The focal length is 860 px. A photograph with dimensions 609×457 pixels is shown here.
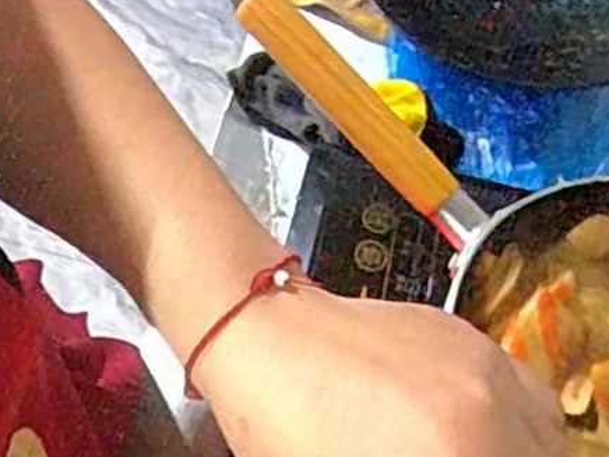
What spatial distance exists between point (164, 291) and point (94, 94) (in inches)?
3.02

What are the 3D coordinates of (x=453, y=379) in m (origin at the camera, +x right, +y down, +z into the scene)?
(0.040, 0.041, 0.250)

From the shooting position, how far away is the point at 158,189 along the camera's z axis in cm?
28.3

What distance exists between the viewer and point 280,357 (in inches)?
10.03

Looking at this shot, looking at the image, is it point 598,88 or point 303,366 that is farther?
point 598,88

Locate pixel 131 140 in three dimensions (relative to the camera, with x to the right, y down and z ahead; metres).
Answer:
(-0.060, -0.030, 0.292)

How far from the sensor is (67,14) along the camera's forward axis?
315 mm

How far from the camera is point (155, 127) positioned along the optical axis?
0.989ft

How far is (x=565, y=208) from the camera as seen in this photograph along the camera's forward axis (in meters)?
0.439

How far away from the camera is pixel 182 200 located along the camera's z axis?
0.930 feet

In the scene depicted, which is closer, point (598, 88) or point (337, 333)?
point (337, 333)

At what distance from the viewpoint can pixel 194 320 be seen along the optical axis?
27.0 centimetres

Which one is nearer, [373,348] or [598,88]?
[373,348]

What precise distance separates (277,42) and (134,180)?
16.9 cm

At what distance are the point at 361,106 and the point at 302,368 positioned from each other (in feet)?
0.650

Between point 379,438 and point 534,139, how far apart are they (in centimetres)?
38.8

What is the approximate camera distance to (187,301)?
26.9cm

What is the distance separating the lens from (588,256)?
1.437 feet

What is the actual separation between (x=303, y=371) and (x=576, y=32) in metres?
0.461

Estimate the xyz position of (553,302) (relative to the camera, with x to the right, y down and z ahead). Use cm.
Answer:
(11.4, 3.2, 41.8)
